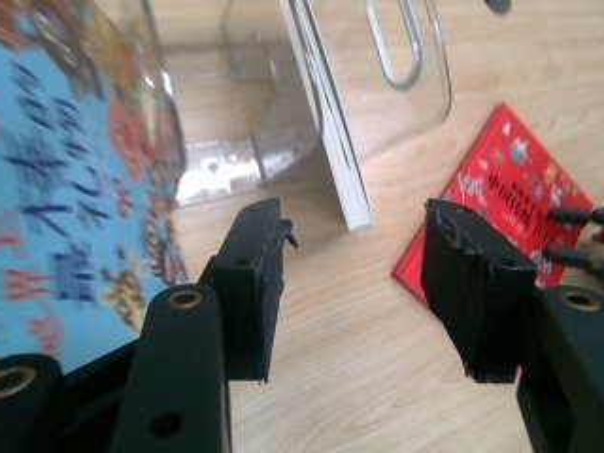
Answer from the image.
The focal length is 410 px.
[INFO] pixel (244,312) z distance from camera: 75 millimetres
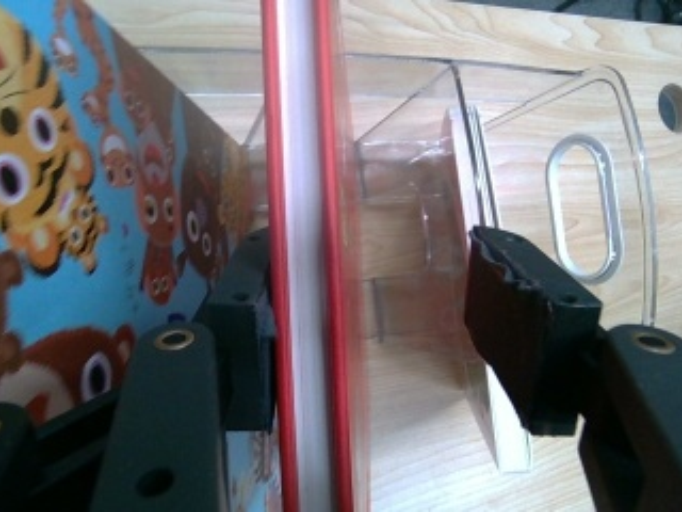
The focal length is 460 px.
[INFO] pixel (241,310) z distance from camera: 74 millimetres
